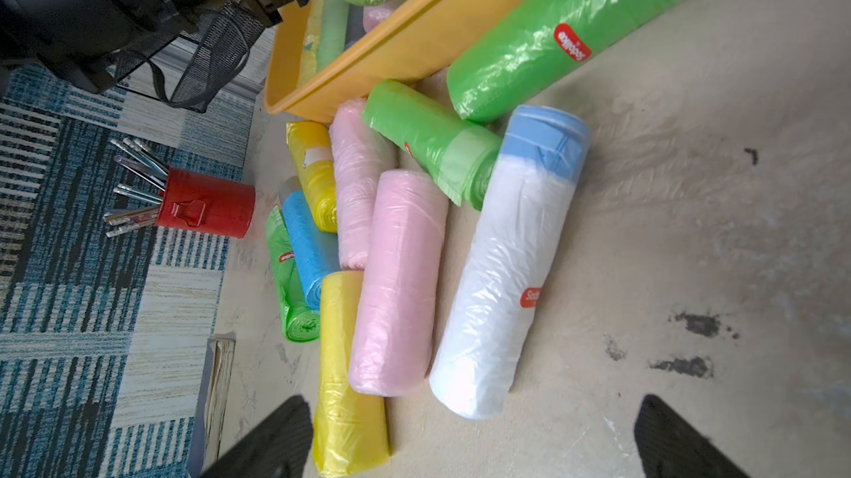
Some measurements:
- What's the lateral misalignment of the pale pink roll at <396, 305> relative to the jaws? Use a full sentence.
- To be in line with the pale pink roll at <396, 305>, the fingertips should slide 50 mm left.
- Give the straight-line distance between the light green roll at <299, 320> and the tool tip. Use a full sentence.
- The separation between the fingertips and the light green roll at <299, 320> measures 271 mm.
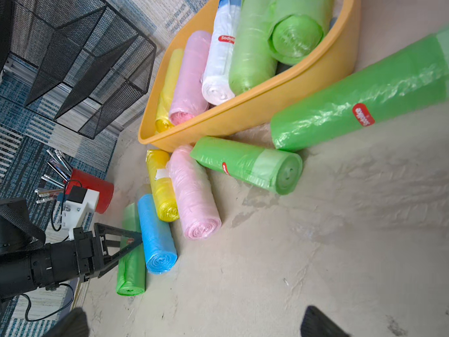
- What's the lateral misalignment of the green roll at <270, 168> relative to the jaws? Use a full sentence.
- To be in line with the green roll at <270, 168>, the fingertips should slide 74 mm right.
- Give the straight-line distance between the white roll at <217, 92> and the tool tip. Use a full sentence.
- The separation between the fingertips and the white roll at <217, 92> measures 254 mm.
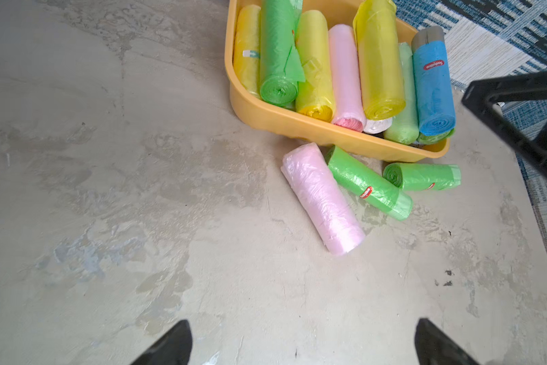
- What's the lateral misalignment of the green roll at <355, 176> relative to the jaws? Use a full sentence.
- To be in line with the green roll at <355, 176>, the fingertips should slide 68 mm right.
- Give the straight-line distance between the pink roll at <305, 169> and the tool tip. Use a full sentence.
- The separation between the fingertips and the pink roll at <305, 169> measures 196 mm.
